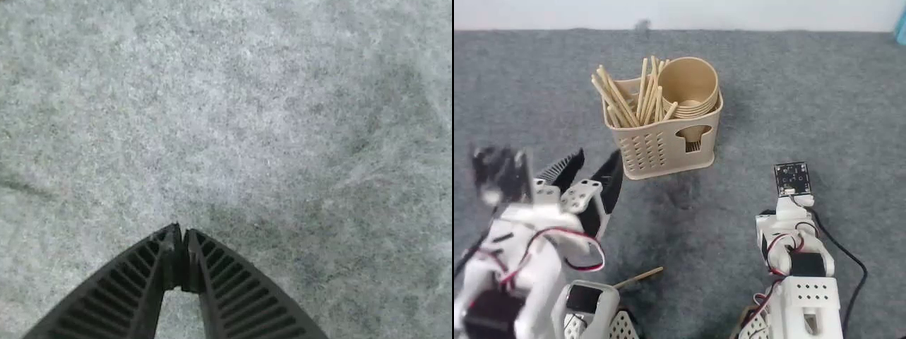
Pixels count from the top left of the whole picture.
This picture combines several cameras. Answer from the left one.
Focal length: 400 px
| pixel column 446, row 139 depth | 16.8 cm |
| pixel column 428, row 131 depth (from camera) | 16.8 cm |
| pixel column 345, row 135 camera distance | 16.6 cm |
| spatial distance pixel column 331, row 326 to pixel column 345, row 135 | 7.4 cm |
| camera depth of pixel column 44, row 7 | 16.4 cm |
